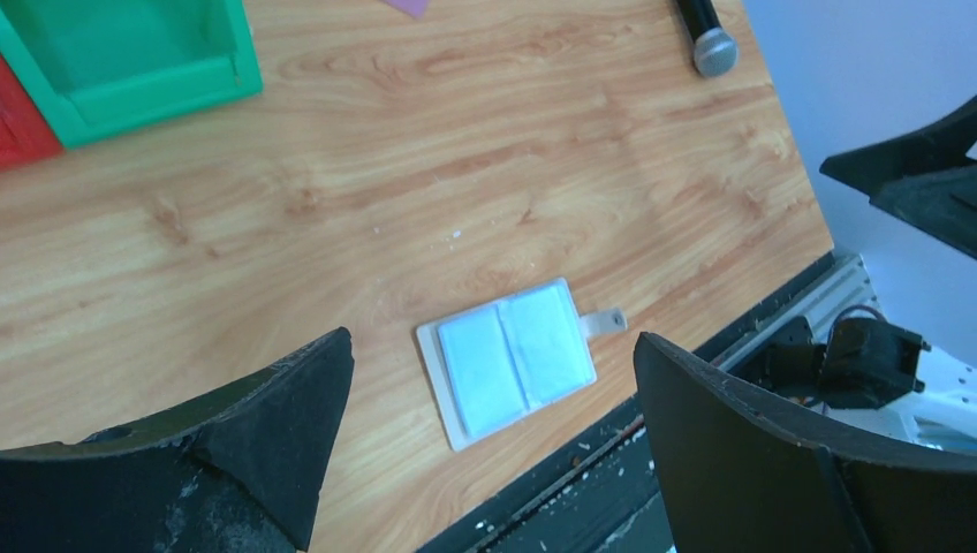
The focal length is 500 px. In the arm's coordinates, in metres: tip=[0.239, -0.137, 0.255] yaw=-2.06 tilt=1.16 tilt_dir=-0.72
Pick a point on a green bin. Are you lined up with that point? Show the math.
Green bin: pixel (123, 63)
Spot straight below the gripper: (336, 368)
Offset right in the picture ≈ -0.154 m
Offset up in the picture ≈ 0.193 m
Picture right, in the arm's axes = (cos(yaw), sin(yaw)) = (cos(-2.06), sin(-2.06)) = (-0.470, -0.883)
Picture up, in the arm's axes = (-sin(yaw), cos(yaw)) = (0.883, -0.470)
Move = offset right × picture right + offset up × picture up = -0.154 × (-0.470, -0.883) + 0.193 × (0.883, -0.470) = (0.243, 0.045) m
Goal = tip + move = (0.239, -0.137) + (0.243, 0.045) = (0.482, -0.092) m
Length of the move = √(0.243² + 0.045²) = 0.247 m
Lined up (within 0.02 m)? 0.247 ≥ 0.02, so no
